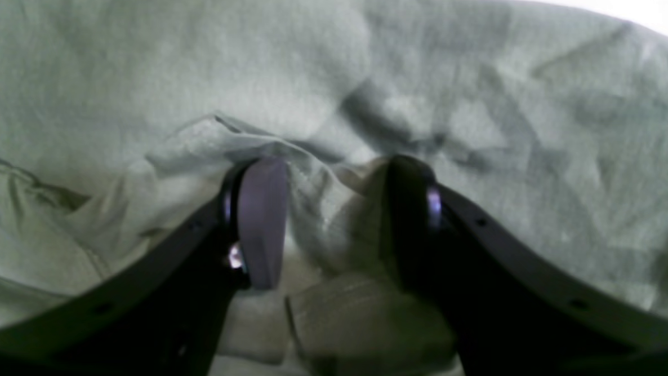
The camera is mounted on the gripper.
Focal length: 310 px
Prompt: Next, the distance between the surface at 361,73 and the surface at 94,330. Use cm. Number only.
Response: 9.4

Prompt: What's the straight distance from the surface at 555,213 over to the surface at 546,149? Use cm. Number only.
Response: 2.3

Prompt: Which would the camera see as farther away: the surface at 94,330 or the surface at 140,14?
Response: surface at 140,14

Prompt: is the camera less than 5 cm away from the surface at 84,105
Return a boolean.
Response: False

Prompt: Please report the distance between the lens and the surface at 616,287. Use cm. Number only.
Response: 11.0

